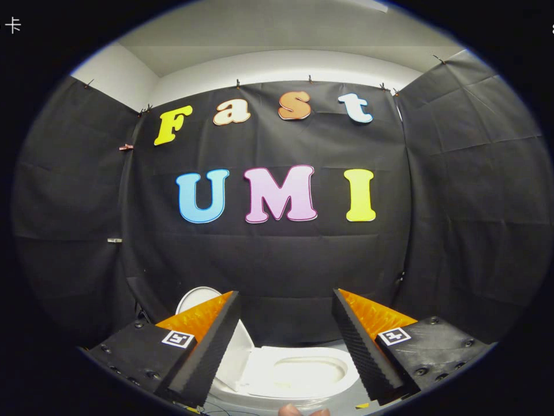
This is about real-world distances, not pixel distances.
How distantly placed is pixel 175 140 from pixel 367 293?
1.67m

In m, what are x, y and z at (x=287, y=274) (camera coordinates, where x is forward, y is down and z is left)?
(0.928, 0.405, -0.050)

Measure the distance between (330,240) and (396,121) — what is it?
3.062 feet

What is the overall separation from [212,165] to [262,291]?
87.4cm

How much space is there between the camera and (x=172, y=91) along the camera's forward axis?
1.17 metres

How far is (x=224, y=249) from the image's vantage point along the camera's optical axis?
38.26 inches

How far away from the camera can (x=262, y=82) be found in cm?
104.3

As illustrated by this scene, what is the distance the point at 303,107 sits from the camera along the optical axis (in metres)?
0.98

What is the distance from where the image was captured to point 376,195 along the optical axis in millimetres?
879

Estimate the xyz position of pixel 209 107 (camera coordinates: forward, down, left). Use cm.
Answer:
(107.2, -82.2, 49.1)

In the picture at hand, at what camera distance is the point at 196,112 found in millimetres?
1081

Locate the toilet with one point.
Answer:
[306, 373]

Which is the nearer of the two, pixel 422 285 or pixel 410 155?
pixel 422 285

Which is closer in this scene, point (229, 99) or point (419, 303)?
point (419, 303)

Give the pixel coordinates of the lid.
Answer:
[199, 297]

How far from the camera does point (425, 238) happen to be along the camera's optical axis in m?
0.73

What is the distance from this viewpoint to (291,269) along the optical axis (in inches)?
36.44

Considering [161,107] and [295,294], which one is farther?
[161,107]

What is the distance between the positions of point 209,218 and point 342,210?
72.0cm
